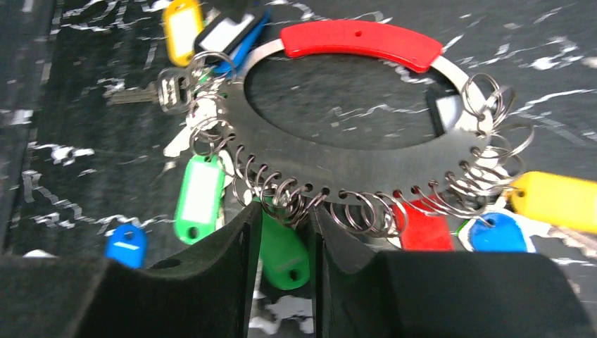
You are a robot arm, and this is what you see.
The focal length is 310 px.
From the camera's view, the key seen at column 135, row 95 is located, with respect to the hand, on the left.
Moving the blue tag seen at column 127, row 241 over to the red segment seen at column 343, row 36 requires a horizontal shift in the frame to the right.
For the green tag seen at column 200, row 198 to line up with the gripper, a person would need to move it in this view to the right.
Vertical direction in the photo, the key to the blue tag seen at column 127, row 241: down.
